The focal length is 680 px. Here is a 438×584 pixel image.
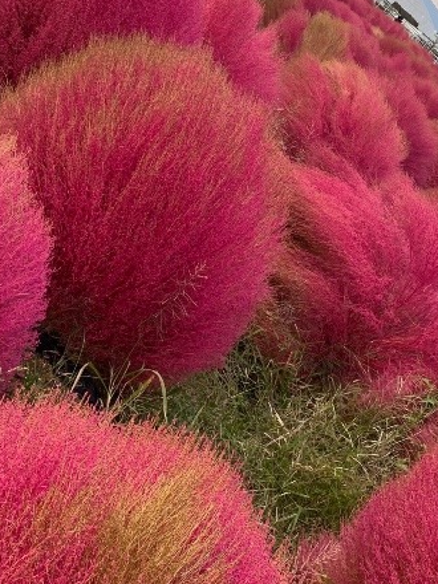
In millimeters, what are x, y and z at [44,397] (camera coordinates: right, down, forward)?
(-275, 161, 1132)

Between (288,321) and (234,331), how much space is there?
0.89 metres

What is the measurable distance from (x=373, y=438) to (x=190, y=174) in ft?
5.56

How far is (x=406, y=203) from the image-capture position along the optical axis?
3366 mm

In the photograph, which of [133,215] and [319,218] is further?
[319,218]

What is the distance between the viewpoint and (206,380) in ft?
8.73

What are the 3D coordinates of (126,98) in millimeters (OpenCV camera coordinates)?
(-254, -532, 1830)

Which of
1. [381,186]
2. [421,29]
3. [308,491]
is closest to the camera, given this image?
[308,491]

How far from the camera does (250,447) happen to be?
2610 millimetres

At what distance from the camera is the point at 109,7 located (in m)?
2.37

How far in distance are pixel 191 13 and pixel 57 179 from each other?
4.41 ft

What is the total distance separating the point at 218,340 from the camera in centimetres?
214

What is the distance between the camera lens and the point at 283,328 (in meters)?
3.03

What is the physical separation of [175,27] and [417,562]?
6.83 ft

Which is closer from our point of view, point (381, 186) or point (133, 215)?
point (133, 215)

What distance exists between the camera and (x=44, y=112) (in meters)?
1.83

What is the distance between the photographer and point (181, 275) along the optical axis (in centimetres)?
184

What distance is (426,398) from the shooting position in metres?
3.01

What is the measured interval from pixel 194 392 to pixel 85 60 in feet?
4.13

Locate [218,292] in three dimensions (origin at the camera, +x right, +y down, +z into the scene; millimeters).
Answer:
(-1, -4, 1940)

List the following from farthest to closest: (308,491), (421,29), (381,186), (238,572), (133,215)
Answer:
(421,29) > (381,186) > (308,491) > (133,215) > (238,572)

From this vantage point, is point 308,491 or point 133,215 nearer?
point 133,215

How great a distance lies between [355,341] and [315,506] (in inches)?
32.4
